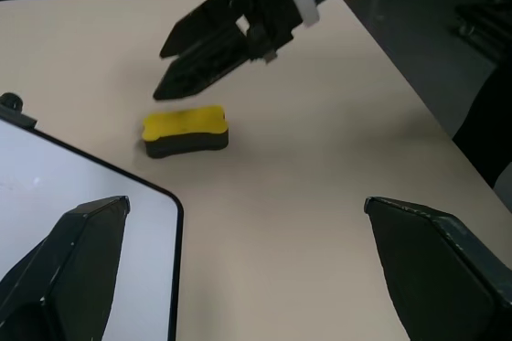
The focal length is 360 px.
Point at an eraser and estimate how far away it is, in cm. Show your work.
Pixel: (185, 132)
Endpoints: (141, 138), (226, 125)
Apparent size = √((226 − 141)² + (138 − 125)²) = 86 px
Real size ≈ 6.7 cm
Distance = focal length × real size / apparent size = 360 × 6.7 / 86 = 28.0 cm
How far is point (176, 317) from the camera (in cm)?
18.7
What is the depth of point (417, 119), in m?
0.302
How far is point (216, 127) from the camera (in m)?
0.281
